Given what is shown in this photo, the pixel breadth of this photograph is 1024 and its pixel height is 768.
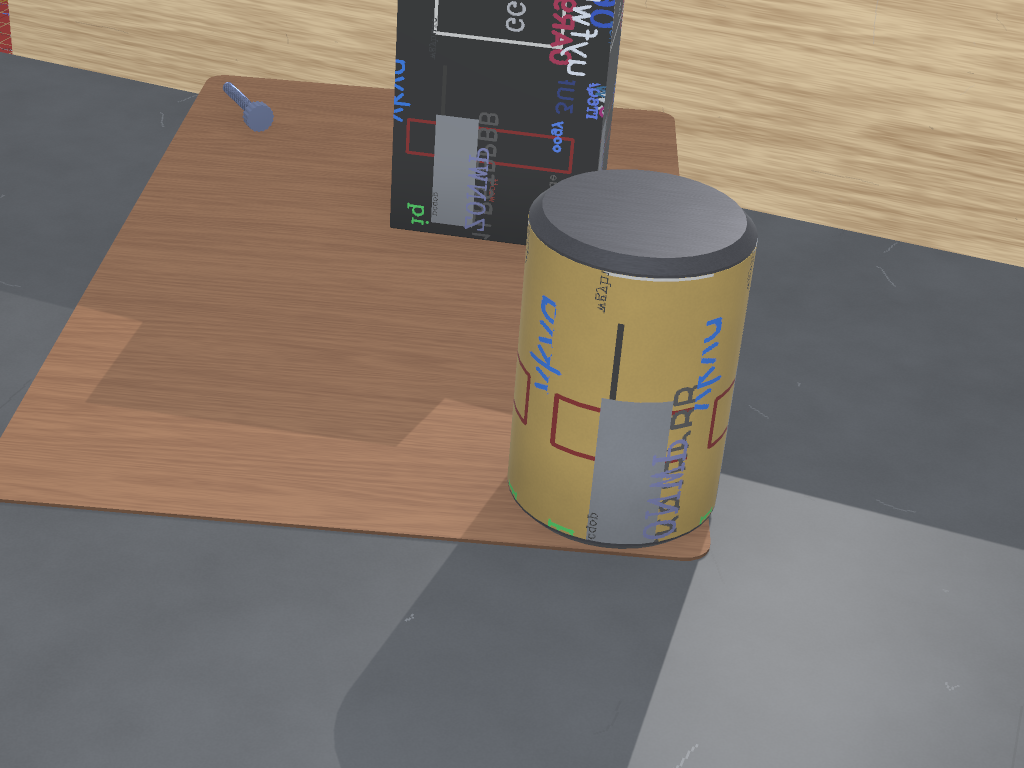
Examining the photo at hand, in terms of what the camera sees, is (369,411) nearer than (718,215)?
No

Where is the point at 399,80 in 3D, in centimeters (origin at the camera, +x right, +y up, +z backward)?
(-4.9, 13.2, -73.3)

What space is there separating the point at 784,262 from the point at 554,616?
0.287 m

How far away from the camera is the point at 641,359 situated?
1.734 ft

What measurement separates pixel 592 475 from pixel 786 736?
107 millimetres

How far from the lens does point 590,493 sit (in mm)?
557

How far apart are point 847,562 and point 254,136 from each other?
1.347 ft

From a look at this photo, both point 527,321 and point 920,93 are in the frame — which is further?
point 920,93

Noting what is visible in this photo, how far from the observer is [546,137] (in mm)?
736

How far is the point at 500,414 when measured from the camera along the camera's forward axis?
64.0cm

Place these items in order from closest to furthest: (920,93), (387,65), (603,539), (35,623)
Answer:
(35,623)
(603,539)
(920,93)
(387,65)

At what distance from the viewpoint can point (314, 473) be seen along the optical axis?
59.7 centimetres

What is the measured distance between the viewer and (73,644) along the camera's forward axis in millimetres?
513

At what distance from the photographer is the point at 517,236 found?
762mm

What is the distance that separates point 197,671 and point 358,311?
229 millimetres

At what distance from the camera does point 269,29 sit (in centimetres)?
123.3

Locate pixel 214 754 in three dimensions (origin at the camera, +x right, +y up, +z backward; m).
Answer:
(-0.084, -0.104, -0.477)
